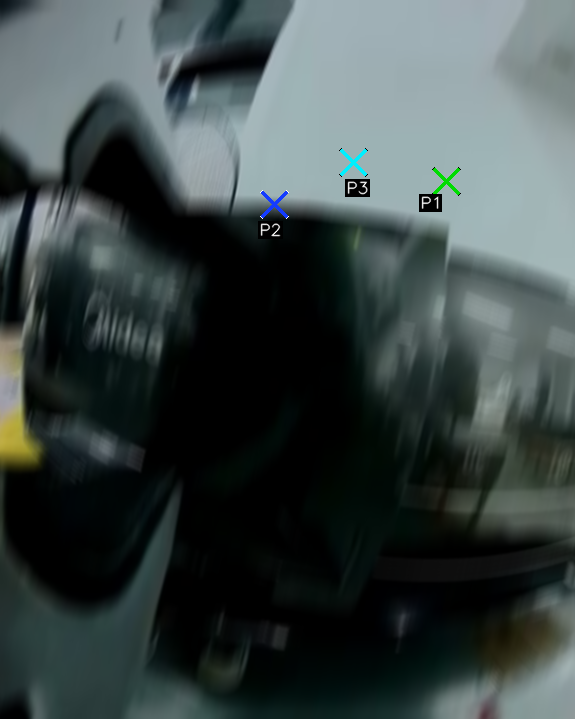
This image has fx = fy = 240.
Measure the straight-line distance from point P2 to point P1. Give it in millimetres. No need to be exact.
704 mm
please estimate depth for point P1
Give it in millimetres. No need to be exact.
690 mm
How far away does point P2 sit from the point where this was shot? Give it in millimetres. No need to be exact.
837 mm
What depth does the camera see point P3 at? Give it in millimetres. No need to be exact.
749 mm
